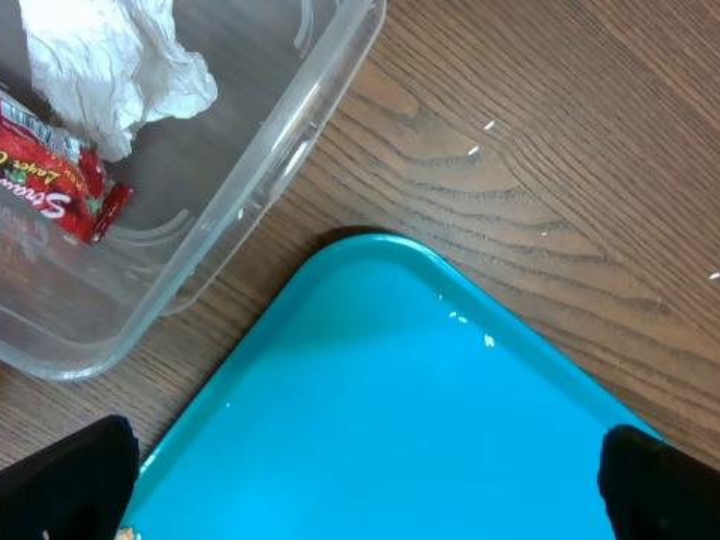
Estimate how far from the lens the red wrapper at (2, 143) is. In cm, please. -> 19.2 cm
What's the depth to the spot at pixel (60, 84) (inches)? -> 7.3 in
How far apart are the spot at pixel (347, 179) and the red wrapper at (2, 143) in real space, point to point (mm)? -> 143 mm
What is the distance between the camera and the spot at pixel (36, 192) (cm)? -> 20.4 cm
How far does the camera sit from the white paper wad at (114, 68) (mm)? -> 180 mm
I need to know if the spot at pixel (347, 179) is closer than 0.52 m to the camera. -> yes
